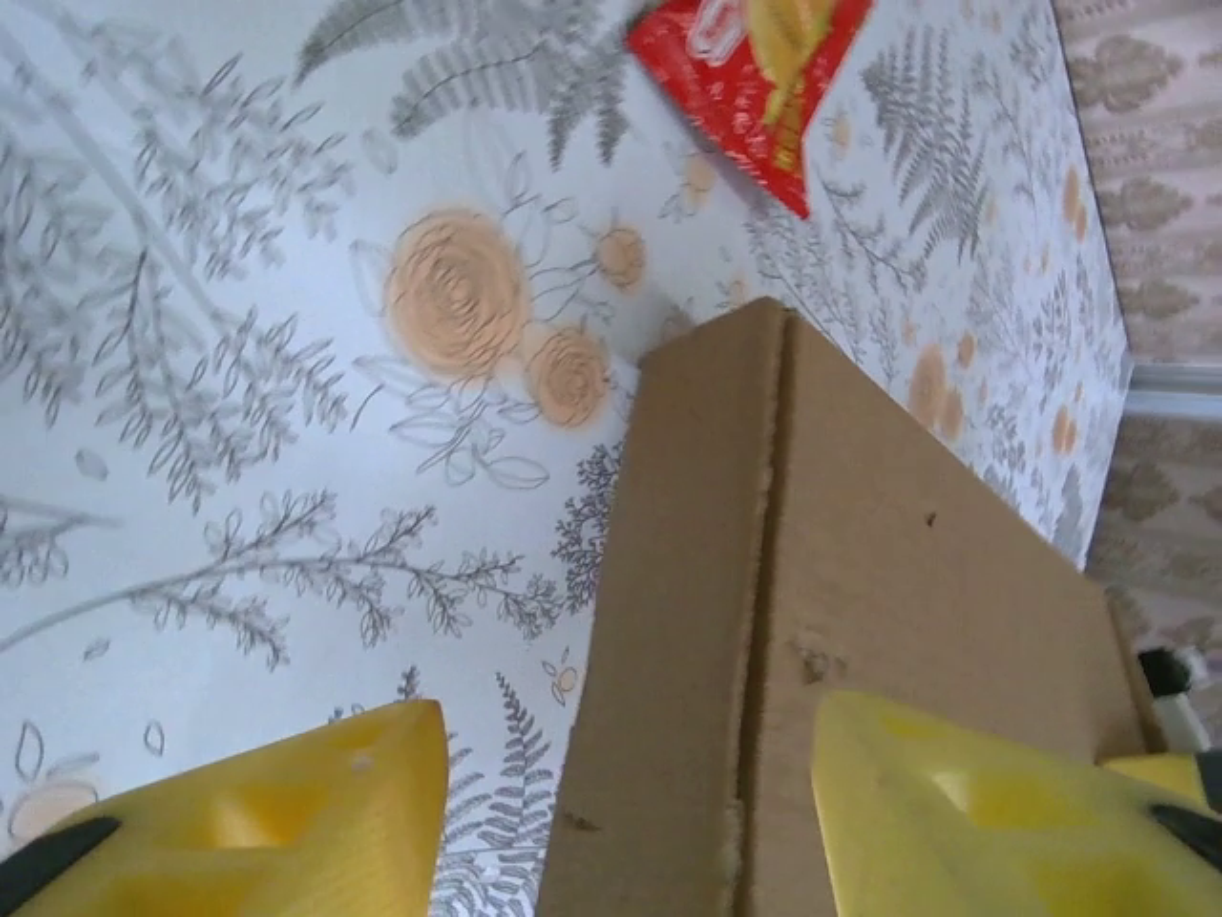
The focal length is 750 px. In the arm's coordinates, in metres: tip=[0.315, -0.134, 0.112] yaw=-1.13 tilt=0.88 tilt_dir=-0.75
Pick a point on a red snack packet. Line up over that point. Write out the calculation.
Red snack packet: at (745, 65)
Where the gripper would land: (292, 579)
Offset right in the image ~ 0.138 m
Offset up in the image ~ 0.129 m
Image right, in the arm's axes = (cos(yaw), sin(yaw)) = (cos(-1.13), sin(-1.13)) = (0.427, -0.904)
Image up, in the arm's axes = (-sin(yaw), cos(yaw)) = (0.904, 0.427)
Move = offset right * image right + offset up * image up = 0.138 * (0.427, -0.904) + 0.129 * (0.904, 0.427) = (0.176, -0.070) m
New position = tip + move = (0.315, -0.134) + (0.176, -0.070) = (0.491, -0.204) m
Distance to move = sqrt(0.176**2 + (-0.070)**2) = 0.189 m
Lined up already (within 0.02 m)? 0.189 >= 0.02, so no
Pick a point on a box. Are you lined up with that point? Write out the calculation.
Box: at (804, 545)
Where the gripper would land: (292, 579)
Offset right in the image ~ 0.089 m
Offset up in the image ~ 0.000 m
Image right, in the arm's axes = (cos(yaw), sin(yaw)) = (cos(-1.13), sin(-1.13)) = (0.427, -0.904)
Image up, in the arm's axes = (-sin(yaw), cos(yaw)) = (0.904, 0.427)
Move = offset right * image right + offset up * image up = 0.089 * (0.427, -0.904) + 0.000 * (0.904, 0.427) = (0.038, -0.080) m
New position = tip + move = (0.315, -0.134) + (0.038, -0.080) = (0.353, -0.214) m
Distance to move = sqrt(0.038**2 + (-0.080)**2) = 0.089 m
Lined up (within 0.02 m)? 0.089 >= 0.02, so no
